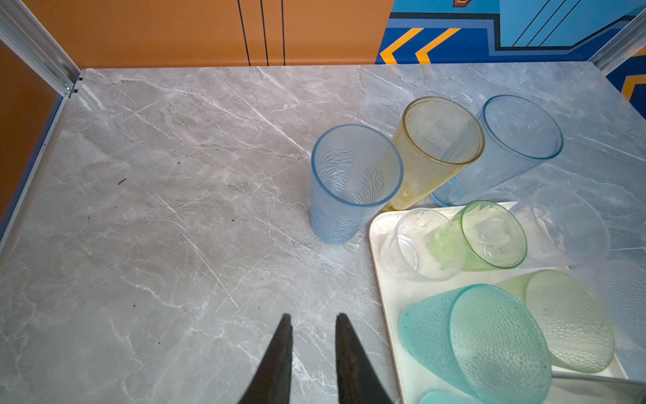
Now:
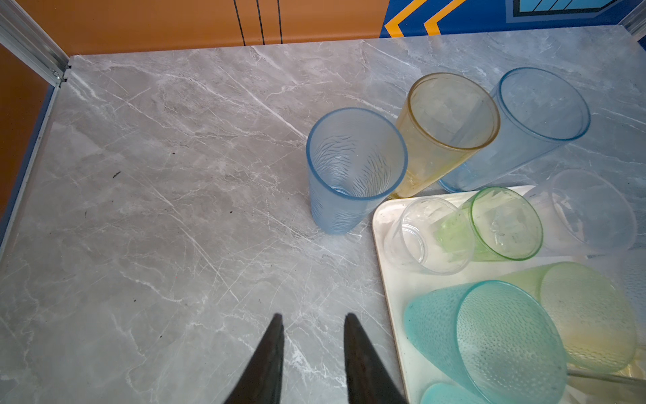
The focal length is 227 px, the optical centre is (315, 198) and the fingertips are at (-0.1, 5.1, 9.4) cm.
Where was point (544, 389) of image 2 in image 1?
[532, 387]
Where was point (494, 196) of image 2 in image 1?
[481, 210]
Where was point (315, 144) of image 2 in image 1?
[318, 156]
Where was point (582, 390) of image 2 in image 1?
[569, 390]
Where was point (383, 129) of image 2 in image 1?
[381, 144]
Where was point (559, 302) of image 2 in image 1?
[545, 310]
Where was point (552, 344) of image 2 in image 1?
[538, 345]
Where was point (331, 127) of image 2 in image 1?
[333, 141]
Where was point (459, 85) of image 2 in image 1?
[448, 108]
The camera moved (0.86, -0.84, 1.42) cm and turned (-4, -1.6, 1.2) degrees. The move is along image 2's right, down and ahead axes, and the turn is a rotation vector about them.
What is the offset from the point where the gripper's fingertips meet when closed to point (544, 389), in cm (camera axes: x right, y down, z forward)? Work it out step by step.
In image 1: (532, 387)
Lens distortion: small
Corrected for the turn = (532, 387) rotated by (4, 1.6, -1.2) degrees = (536, 362)
Parallax in y = 362 - 389 = -27 px
Pixels from centre = 362 - 198 = 164 px
Depth = (focal length * move down - pixels from centre * move ahead) / parallax = (227 * (-0.84) - 164 * 1.42) / (-27) = (-190.68 - 232.88) / (-27) = -423.56 / (-27) = 15.7 cm
Right of the camera ≈ 15.9 cm
Down from the camera ≈ 12.4 cm
Offset = (right, down, depth) - fingertips = (15.9, 12.4, 15.7) - (-0.1, 5.1, 9.4) = (16.0, 7.3, 6.3) cm
Would closing now pinch that exact spot? no
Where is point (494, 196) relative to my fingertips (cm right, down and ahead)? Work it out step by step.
In image 1: (481, 210)
Lens distortion: small
Corrected for the turn = (481, 210) rotated by (4, 1.6, -1.2) degrees = (491, 191)
Parallax in y = 191 - 196 = -5 px, too small to triangulate
Depth by eye ≈ 25.2 cm
Right of the camera ≈ 20.0 cm
Down from the camera ≈ -0.1 cm
Offset = (right, down, depth) - fingertips = (20.0, -0.1, 25.2) - (-0.1, 5.1, 9.4) = (20.1, -5.2, 15.8) cm
Would closing now pinch that exact spot? no
